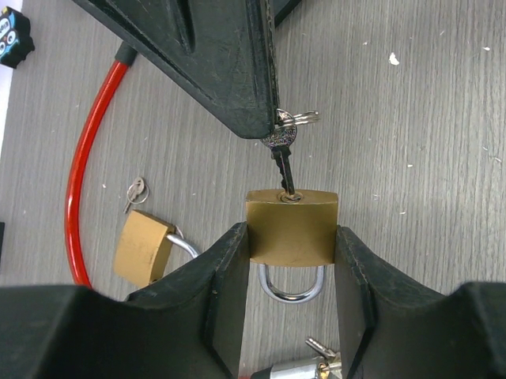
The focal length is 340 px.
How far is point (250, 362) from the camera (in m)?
0.285
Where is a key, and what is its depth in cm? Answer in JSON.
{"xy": [137, 189], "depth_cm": 35.0}
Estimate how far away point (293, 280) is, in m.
0.276
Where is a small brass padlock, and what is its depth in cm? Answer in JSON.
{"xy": [290, 225], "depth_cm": 13.4}
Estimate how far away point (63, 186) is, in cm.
40.0
